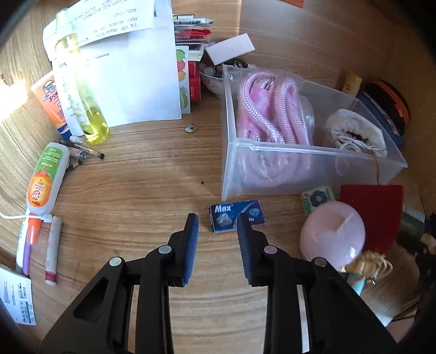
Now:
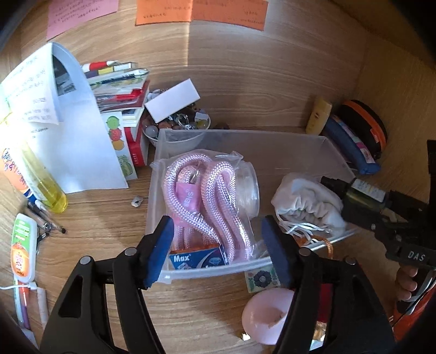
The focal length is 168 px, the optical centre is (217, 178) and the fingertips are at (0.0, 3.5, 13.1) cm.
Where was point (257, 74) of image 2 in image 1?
[298, 44]
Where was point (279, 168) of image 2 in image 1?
[322, 116]
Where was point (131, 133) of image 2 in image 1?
[194, 67]
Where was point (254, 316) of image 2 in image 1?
[318, 226]
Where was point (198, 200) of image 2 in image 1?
[270, 106]
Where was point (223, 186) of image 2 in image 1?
[291, 99]
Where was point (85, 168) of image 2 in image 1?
[140, 96]
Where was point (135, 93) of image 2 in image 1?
[204, 32]
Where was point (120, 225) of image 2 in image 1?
[171, 147]
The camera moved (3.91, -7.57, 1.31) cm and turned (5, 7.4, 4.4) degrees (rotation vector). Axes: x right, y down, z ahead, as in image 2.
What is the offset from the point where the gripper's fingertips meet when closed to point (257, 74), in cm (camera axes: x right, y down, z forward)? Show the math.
Same point in image 1: (298, 44)
Lens distortion: too large to triangulate
Estimated depth ≈ 26.0 cm
Right of the camera ≈ 7.4 cm
Down from the camera ≈ -19.0 cm
Offset = (right, down, depth) − fingertips = (7.4, -19.0, 26.0) − (0.0, 3.5, 13.1) = (7.4, -22.5, 12.9) cm
Between the fingers? no
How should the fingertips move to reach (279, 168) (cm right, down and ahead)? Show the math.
Same point in image 1: (322, 116)
Lens distortion: too large to triangulate
Estimated depth ≈ 26.2 cm
Right of the camera ≈ 10.2 cm
Down from the camera ≈ -1.6 cm
Offset = (right, down, depth) − fingertips = (10.2, -1.6, 26.2) − (0.0, 3.5, 13.1) = (10.2, -5.1, 13.1) cm
Between the fingers? no
